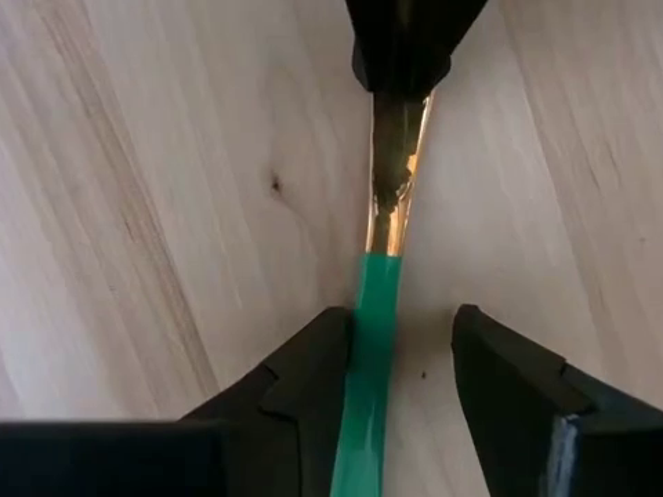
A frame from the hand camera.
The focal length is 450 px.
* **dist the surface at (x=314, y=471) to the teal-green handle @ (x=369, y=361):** 3.9 cm
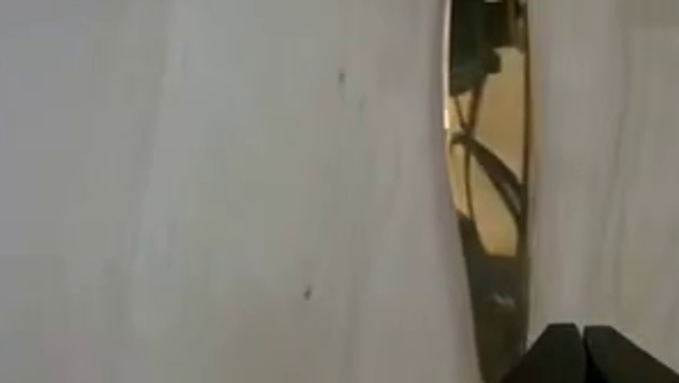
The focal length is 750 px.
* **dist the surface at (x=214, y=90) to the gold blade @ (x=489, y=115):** 5.7 cm
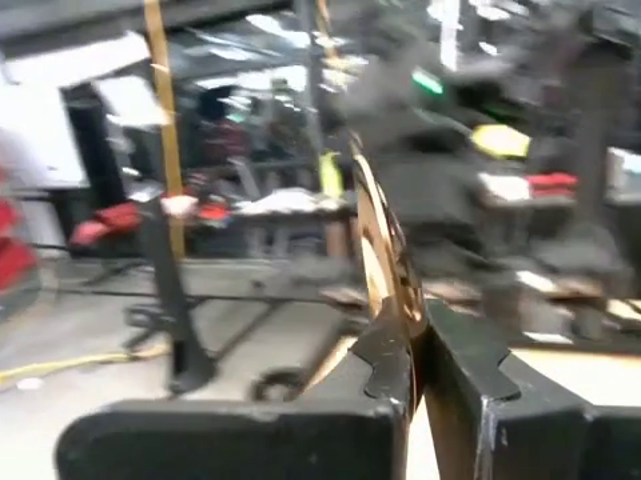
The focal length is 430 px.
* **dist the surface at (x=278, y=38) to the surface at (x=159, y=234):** 207.5 cm
